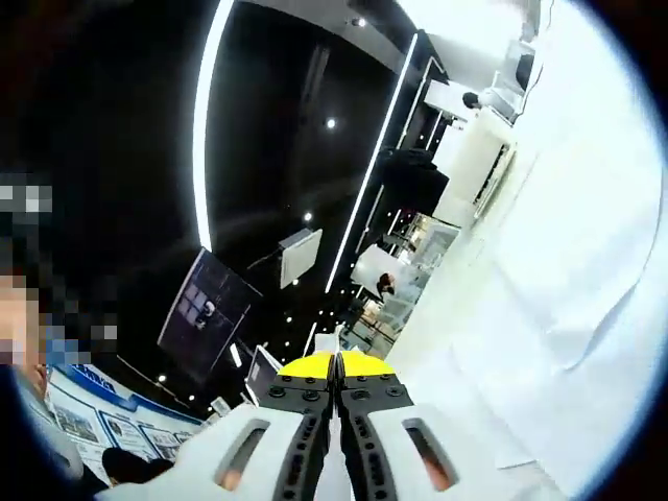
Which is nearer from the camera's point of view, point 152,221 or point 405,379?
point 405,379

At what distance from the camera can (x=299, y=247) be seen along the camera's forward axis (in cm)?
353.8

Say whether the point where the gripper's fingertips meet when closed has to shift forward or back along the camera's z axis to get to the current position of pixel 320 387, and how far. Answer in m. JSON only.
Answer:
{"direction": "back", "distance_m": 0.056}

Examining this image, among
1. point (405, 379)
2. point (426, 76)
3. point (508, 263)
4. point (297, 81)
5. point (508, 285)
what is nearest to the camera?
point (508, 285)

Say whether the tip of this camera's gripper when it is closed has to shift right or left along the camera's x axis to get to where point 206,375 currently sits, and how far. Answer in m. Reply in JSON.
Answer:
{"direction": "left", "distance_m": 0.600}

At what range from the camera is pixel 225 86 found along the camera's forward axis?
1.446m

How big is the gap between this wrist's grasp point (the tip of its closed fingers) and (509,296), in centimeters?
18.0

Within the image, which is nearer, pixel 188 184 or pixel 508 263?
pixel 508 263

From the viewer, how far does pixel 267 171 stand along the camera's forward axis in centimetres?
259.0

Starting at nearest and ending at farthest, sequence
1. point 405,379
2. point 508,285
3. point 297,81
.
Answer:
1. point 508,285
2. point 405,379
3. point 297,81

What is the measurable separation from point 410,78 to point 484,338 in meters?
5.423

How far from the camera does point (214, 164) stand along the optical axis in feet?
6.364

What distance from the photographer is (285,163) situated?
2732 mm

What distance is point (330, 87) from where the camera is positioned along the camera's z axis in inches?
93.81

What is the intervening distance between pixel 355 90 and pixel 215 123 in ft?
7.346

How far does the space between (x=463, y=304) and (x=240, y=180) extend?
8.549ft

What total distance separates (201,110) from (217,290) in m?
1.351

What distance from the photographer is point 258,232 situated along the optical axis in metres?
3.060

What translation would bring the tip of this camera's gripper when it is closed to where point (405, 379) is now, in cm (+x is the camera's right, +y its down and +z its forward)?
(11.6, 17.2, 20.8)

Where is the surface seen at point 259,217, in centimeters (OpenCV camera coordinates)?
(-105.3, -50.5, 292.6)

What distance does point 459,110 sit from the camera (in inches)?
153.83

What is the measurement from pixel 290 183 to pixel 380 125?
7.575 ft

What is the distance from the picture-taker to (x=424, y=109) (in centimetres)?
459.7

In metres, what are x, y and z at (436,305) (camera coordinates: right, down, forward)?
(0.271, 0.137, 0.528)

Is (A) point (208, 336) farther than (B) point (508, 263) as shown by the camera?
Yes

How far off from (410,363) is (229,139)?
2.427 m

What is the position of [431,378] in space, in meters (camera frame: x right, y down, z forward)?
(0.129, 0.166, 0.237)
